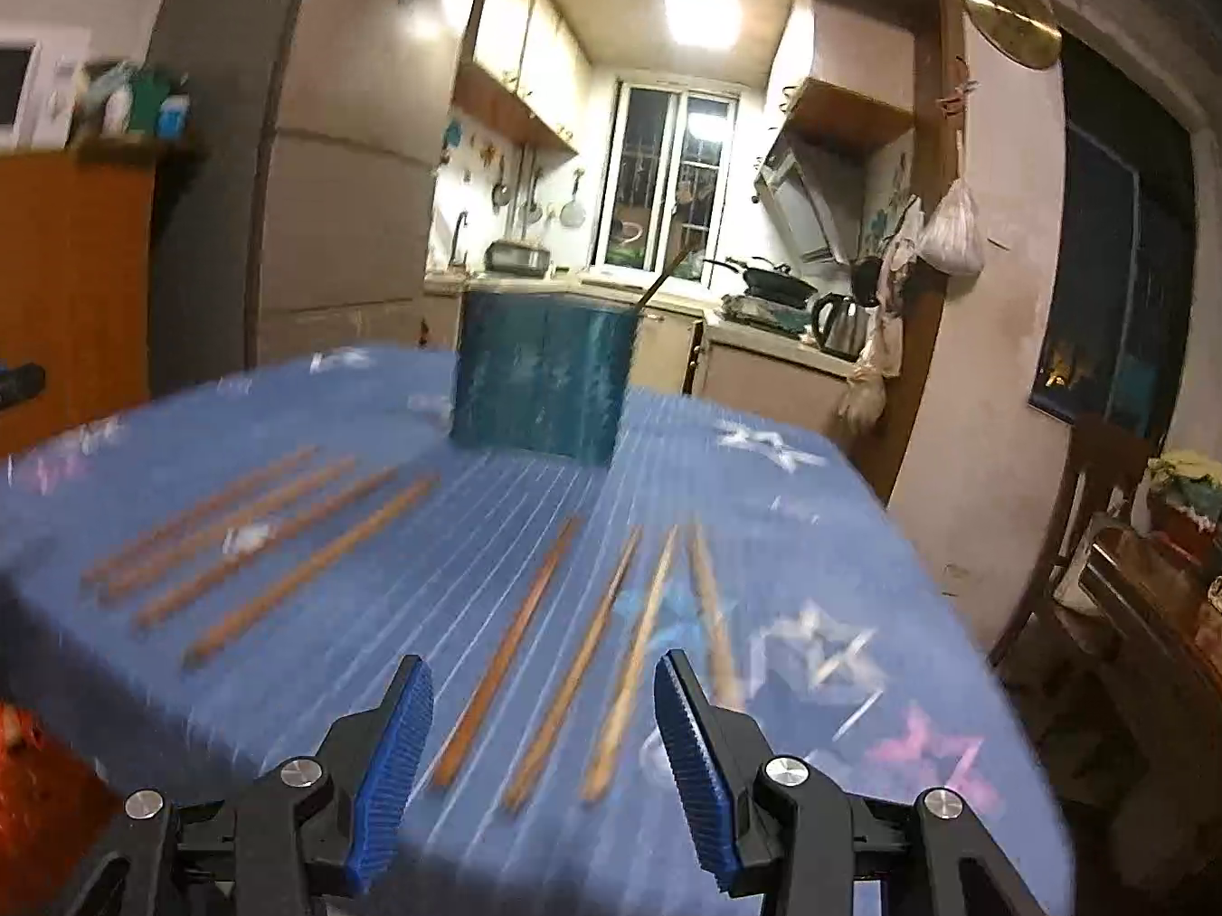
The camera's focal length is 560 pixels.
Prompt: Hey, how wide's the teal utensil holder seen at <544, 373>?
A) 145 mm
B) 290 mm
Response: A

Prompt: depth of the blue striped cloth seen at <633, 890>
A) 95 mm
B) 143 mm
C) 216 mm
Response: B

